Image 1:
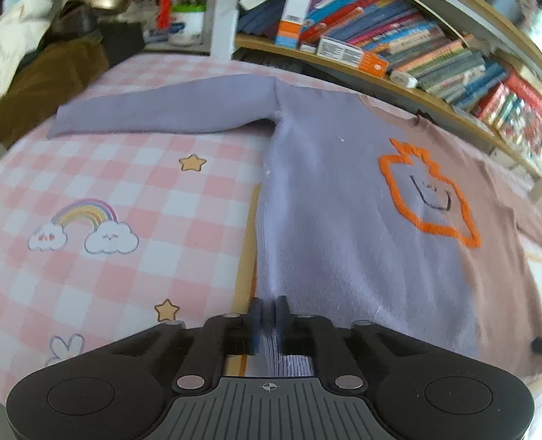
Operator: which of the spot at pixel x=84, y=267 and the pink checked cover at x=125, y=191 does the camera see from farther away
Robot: In this photo, of the spot at pixel x=84, y=267 and the pink checked cover at x=125, y=191, the more distant one is the pink checked cover at x=125, y=191.
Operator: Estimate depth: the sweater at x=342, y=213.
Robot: The z-distance from the camera to the sweater at x=342, y=213 is 222 millimeters.
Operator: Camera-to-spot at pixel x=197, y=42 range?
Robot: Measured from the camera, the spot at pixel x=197, y=42 is 493 millimeters away.
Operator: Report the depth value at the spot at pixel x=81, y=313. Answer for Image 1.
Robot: The spot at pixel x=81, y=313 sits 138 millimeters from the camera.
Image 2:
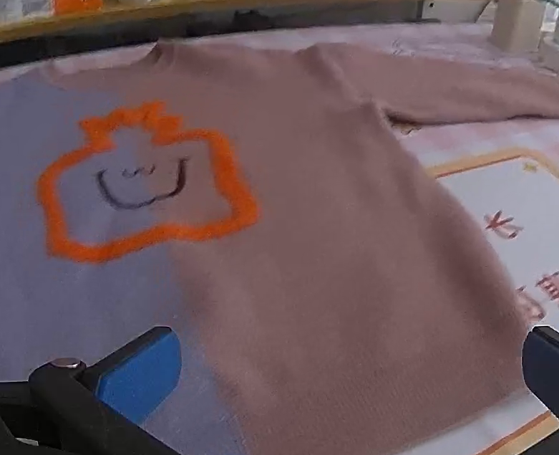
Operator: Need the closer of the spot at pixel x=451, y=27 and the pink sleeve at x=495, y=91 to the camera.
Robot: Between the spot at pixel x=451, y=27 and the pink sleeve at x=495, y=91, the one more in the foreground is the pink sleeve at x=495, y=91.
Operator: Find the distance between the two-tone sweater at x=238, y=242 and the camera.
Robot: The depth of the two-tone sweater at x=238, y=242 is 310 millimeters.
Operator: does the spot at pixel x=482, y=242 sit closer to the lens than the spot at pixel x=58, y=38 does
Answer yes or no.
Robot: Yes.
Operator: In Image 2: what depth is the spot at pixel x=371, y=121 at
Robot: The image puts the spot at pixel x=371, y=121 at a depth of 411 millimeters.
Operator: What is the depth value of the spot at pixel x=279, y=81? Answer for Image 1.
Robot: Looking through the camera, the spot at pixel x=279, y=81 is about 375 millimeters away.
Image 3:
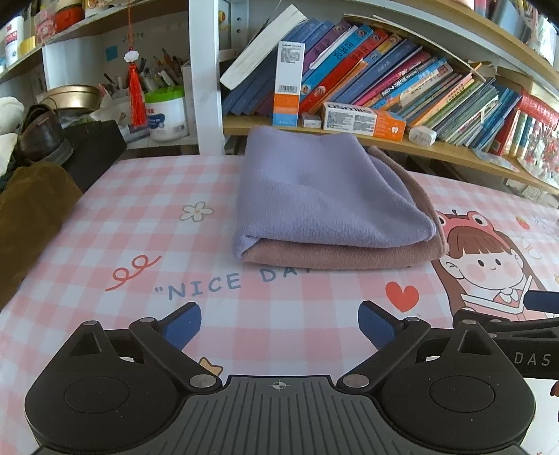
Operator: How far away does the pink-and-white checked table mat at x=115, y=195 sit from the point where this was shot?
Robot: The estimated depth of the pink-and-white checked table mat at x=115, y=195 from the camera is 316 millimeters.
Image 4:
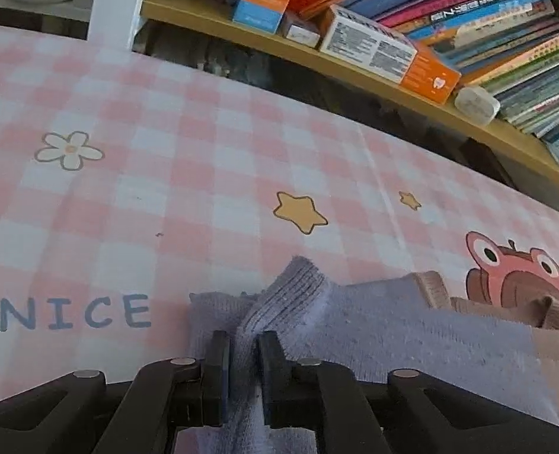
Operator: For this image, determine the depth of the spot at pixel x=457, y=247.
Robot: Looking through the camera, the spot at pixel x=457, y=247 is about 314 millimeters away.
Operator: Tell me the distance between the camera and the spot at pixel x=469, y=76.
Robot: The camera is separated from the spot at pixel x=469, y=76 by 462 millimeters.
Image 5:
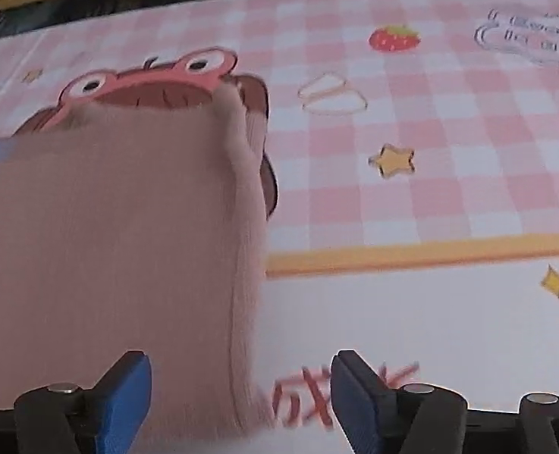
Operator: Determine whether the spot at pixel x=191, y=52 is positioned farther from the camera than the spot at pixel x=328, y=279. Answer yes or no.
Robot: Yes.
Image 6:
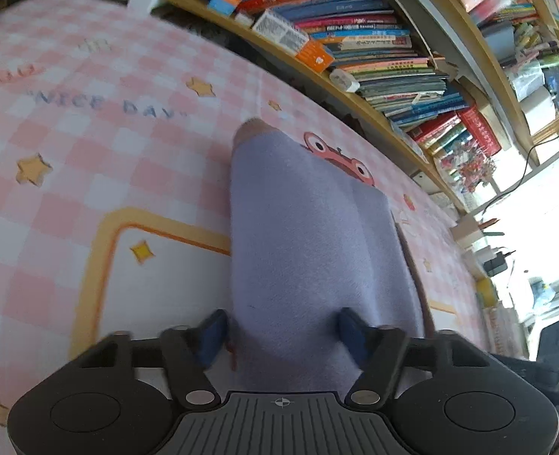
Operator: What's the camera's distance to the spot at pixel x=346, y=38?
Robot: Looking through the camera, the spot at pixel x=346, y=38 is about 437 millimeters away.
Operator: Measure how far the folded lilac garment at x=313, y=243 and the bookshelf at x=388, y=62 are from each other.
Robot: Straight-line distance, the folded lilac garment at x=313, y=243 to the bookshelf at x=388, y=62: 499 millimeters.
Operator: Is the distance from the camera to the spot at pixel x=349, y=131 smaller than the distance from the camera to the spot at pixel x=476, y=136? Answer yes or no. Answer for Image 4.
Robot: Yes.
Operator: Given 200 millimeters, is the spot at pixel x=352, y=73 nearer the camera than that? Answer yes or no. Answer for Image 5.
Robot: No.
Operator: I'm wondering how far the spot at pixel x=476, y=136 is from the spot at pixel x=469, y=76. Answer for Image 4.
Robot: The 3D distance between the spot at pixel x=469, y=76 and the spot at pixel x=476, y=136 comes to 78 millimeters.
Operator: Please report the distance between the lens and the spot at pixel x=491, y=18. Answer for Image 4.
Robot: The range from the camera to the spot at pixel x=491, y=18 is 419 millimeters.
